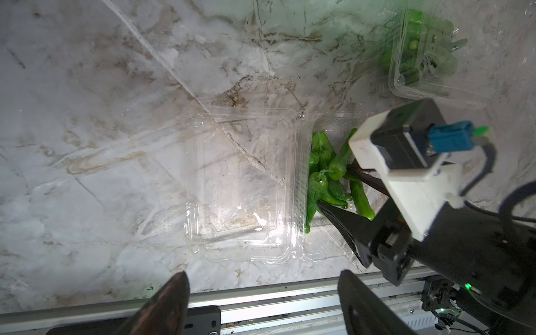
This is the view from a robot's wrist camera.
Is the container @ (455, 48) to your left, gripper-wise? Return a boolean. false
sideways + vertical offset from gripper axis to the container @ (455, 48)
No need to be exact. Move the gripper 28 centimeters to the right and 12 centimeters up.
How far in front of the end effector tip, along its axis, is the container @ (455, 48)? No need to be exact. 27 centimeters along the approach axis.
